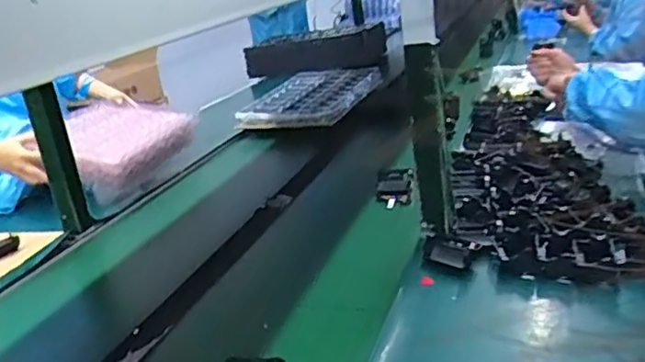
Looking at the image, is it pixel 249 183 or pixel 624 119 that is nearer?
pixel 624 119

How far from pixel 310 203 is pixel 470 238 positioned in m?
0.48

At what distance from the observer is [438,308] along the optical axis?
0.78 metres

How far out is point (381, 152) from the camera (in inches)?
48.92

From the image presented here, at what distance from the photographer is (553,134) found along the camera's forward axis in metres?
1.21

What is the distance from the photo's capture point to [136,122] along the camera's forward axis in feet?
4.89

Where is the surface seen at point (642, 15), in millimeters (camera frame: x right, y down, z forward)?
(833, -431, 1617)

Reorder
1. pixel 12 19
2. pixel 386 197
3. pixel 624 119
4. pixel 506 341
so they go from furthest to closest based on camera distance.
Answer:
pixel 386 197
pixel 624 119
pixel 506 341
pixel 12 19

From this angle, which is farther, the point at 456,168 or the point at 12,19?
the point at 456,168

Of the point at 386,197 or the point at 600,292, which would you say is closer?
the point at 600,292

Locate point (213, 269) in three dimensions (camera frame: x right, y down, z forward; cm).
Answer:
(-16.0, 13.0, 91.5)

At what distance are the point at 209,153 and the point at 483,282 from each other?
946mm

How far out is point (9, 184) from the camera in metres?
1.38

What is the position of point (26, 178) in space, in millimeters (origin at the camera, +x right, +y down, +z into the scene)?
(-629, -5, 1319)

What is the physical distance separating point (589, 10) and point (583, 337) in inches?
54.86

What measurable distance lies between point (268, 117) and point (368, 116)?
0.41m

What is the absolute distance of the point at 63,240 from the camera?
1.14 meters

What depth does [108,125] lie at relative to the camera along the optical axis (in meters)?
1.49

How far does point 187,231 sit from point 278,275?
0.23m

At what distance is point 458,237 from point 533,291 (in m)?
0.14

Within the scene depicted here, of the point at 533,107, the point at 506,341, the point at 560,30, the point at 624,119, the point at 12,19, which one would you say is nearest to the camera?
the point at 12,19

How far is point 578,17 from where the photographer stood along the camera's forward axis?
1860mm

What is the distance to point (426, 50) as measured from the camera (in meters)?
0.83
